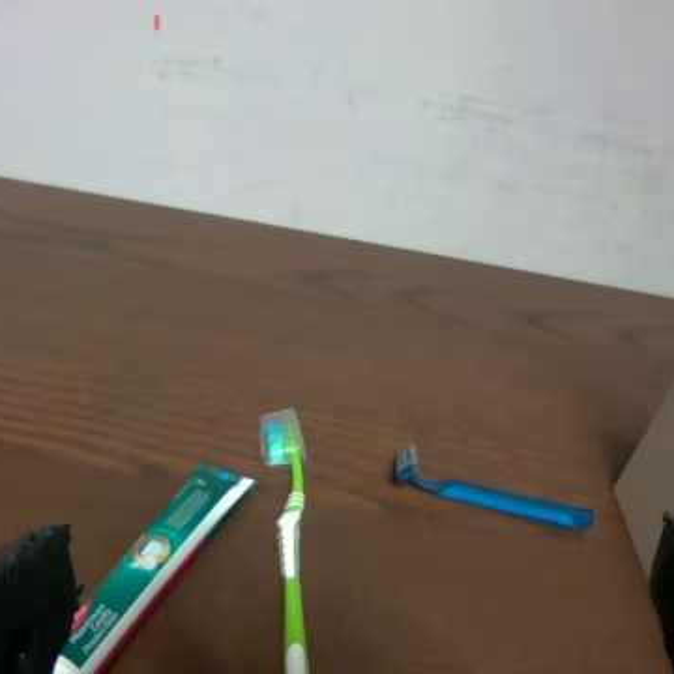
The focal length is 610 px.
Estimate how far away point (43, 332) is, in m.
0.40
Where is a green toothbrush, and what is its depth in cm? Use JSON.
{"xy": [283, 450], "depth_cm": 33.2}
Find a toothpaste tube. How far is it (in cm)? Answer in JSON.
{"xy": [109, 618], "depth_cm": 22.6}
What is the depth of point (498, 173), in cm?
57.2
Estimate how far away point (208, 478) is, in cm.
30.7
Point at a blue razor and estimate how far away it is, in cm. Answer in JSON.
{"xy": [538, 508], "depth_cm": 33.1}
